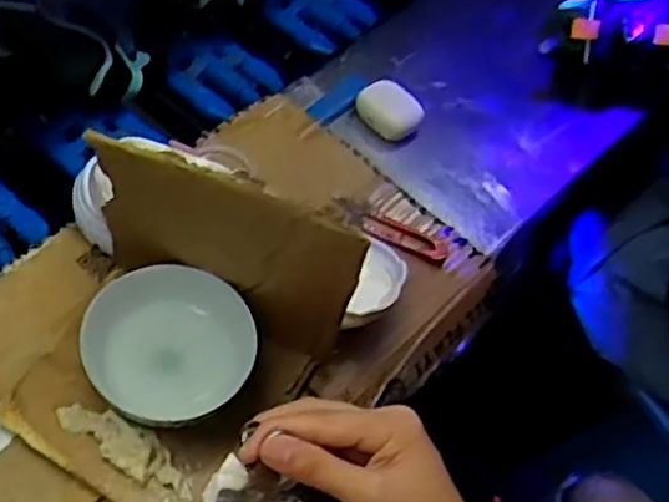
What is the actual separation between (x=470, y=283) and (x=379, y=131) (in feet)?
0.583

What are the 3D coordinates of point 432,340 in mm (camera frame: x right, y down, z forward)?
(74, 69, 628)

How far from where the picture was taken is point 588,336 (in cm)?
89.9

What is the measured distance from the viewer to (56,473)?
50.6cm

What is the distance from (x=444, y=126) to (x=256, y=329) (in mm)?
327

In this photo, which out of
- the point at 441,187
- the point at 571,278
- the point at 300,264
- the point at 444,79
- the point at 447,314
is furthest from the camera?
the point at 571,278

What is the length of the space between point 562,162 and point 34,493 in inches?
21.50

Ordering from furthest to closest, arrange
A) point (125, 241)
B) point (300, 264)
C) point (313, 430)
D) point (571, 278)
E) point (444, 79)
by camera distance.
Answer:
point (571, 278)
point (444, 79)
point (125, 241)
point (300, 264)
point (313, 430)

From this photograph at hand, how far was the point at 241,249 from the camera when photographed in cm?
49.3

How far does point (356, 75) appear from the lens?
30.49 inches

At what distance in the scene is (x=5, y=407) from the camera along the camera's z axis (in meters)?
0.514

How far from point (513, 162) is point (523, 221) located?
0.235 feet

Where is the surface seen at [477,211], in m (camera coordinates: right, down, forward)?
(0.122, -0.034, 0.715)

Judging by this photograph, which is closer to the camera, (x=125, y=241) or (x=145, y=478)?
(x=145, y=478)

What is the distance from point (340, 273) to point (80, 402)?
206mm

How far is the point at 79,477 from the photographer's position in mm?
496

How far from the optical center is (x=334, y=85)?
76.5 centimetres

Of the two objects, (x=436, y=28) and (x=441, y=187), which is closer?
(x=441, y=187)

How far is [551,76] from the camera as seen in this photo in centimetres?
84.6

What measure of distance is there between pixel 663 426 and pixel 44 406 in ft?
2.129

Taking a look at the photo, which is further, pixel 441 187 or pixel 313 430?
pixel 441 187

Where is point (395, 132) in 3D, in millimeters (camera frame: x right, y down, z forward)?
(53, -106, 732)

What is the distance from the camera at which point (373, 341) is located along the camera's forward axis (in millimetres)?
595
